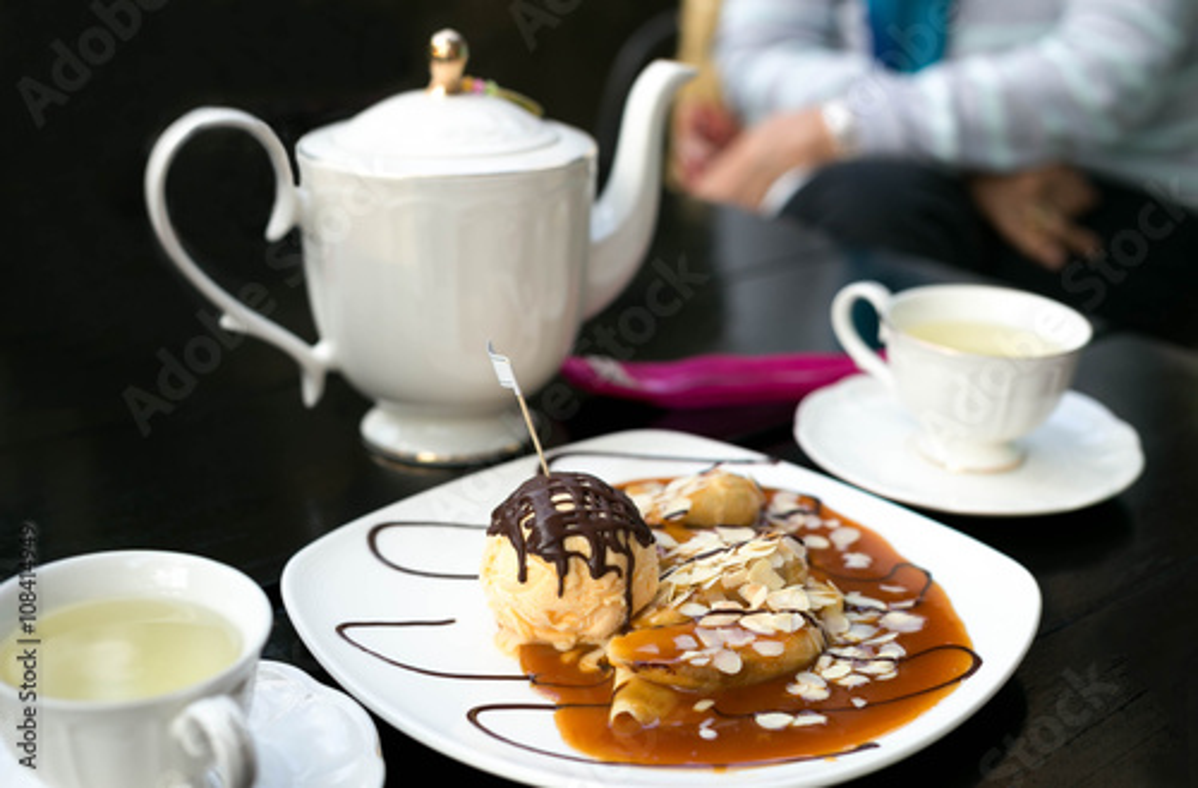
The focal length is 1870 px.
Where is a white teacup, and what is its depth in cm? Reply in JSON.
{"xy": [969, 365], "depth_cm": 77.3}
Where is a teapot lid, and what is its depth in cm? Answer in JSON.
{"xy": [444, 128], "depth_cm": 76.0}
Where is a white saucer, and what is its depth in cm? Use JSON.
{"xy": [914, 480], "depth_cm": 78.8}
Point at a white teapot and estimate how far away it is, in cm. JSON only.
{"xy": [444, 247], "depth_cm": 75.6}
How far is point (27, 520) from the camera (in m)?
0.74
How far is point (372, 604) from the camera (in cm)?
67.2
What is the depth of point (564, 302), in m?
0.80
